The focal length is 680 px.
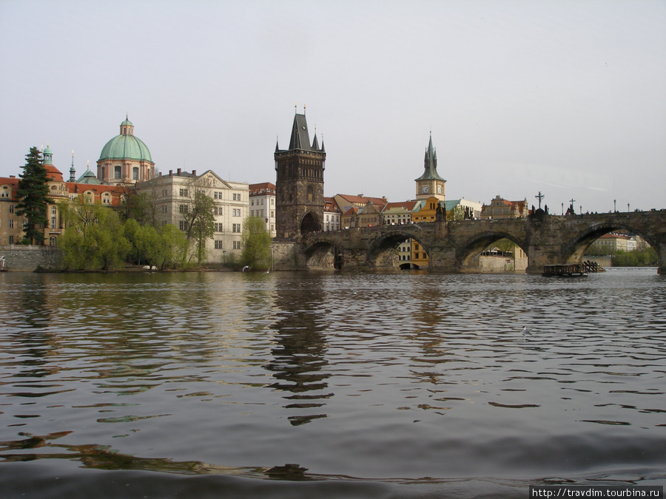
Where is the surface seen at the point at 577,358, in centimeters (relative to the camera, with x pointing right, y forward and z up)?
(443, 1226, -198)

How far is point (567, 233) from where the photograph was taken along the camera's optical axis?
245 feet

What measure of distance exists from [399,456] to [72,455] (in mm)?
2998

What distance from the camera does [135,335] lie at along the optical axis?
15.7 meters

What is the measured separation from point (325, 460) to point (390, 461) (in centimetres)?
59

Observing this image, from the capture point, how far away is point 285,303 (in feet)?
90.9

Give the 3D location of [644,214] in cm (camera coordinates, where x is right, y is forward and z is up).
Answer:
(3132, 6794, 349)

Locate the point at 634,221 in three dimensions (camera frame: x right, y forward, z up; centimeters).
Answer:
(3056, 6856, 285)

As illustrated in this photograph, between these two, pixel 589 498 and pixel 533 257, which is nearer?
pixel 589 498

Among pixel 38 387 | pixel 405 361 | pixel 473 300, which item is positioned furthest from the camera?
pixel 473 300

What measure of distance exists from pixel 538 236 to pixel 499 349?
66.2 m

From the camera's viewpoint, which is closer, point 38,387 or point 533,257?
point 38,387

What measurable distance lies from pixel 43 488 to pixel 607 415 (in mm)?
6006

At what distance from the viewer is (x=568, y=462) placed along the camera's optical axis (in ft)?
20.1

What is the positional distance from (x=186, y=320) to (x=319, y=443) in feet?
45.1

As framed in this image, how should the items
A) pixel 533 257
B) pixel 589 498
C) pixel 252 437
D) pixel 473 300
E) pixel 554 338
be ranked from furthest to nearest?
pixel 533 257 → pixel 473 300 → pixel 554 338 → pixel 252 437 → pixel 589 498

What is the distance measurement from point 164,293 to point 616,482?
31.5 meters

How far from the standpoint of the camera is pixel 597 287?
43.2 metres

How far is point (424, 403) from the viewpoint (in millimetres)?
8484

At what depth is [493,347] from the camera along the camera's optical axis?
13.8 metres

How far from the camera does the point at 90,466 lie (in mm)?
5898

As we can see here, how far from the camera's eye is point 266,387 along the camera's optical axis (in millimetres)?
9391

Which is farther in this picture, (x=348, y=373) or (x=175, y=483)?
(x=348, y=373)
